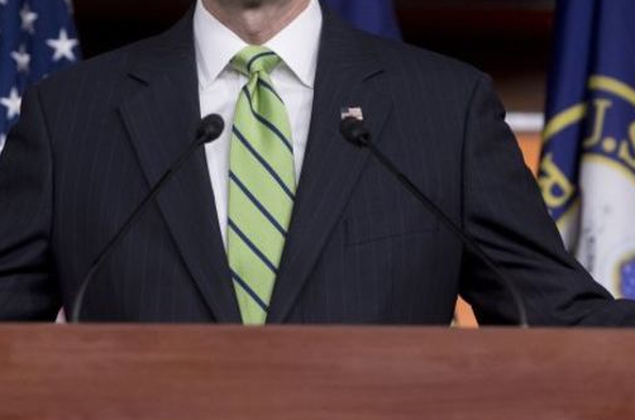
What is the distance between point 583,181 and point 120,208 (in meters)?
3.16

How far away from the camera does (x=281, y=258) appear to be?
186 inches

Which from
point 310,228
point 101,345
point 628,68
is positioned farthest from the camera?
point 628,68

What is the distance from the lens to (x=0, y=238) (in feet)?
16.4

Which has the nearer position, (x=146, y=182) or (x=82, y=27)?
(x=146, y=182)

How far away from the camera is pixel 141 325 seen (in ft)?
11.9

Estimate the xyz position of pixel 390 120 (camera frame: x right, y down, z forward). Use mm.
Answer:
(90, -110, 5059)

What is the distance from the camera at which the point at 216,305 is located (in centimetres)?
467

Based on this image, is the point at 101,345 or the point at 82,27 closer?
the point at 101,345

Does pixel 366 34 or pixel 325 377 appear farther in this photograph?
pixel 366 34

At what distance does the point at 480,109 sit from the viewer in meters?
5.19

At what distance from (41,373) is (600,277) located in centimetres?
438

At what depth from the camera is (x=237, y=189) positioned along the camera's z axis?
4.82 metres

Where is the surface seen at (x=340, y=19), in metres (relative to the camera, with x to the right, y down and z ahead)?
(0.03, -0.25, 5.36)

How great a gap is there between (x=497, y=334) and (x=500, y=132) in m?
1.54

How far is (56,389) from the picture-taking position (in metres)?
3.62

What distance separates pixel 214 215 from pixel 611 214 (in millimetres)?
3220

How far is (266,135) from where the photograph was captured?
193 inches

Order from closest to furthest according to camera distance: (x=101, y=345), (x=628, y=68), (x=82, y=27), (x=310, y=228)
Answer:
(x=101, y=345)
(x=310, y=228)
(x=628, y=68)
(x=82, y=27)

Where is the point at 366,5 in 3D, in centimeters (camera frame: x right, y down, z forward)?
(10, -41, 818)

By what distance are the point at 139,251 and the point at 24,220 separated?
0.28 meters

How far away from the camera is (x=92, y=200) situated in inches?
195

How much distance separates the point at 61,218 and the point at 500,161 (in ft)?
1.84
